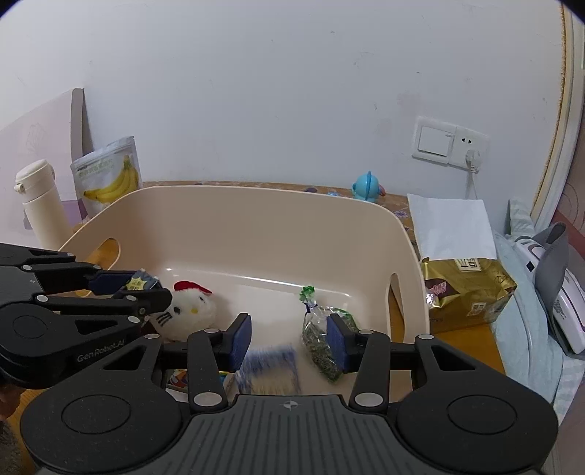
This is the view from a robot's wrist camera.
Relative to the spot at pixel (471, 373), how far back does the spot at pixel (98, 106) sit? Round it. -> 42 centimeters
camera to the spot at pixel (378, 325) distance pls
Round it. -> 23 centimeters
For my depth test, please say which of the spot at pixel (463, 148) and the spot at pixel (129, 236) is the farther object. -> the spot at pixel (463, 148)
Looking at this photo, is the spot at pixel (414, 268) farther from the camera than the spot at pixel (114, 207)? -> no
distance from the spot at pixel (129, 236) to the spot at pixel (114, 207)? Round it. -> 4 centimeters
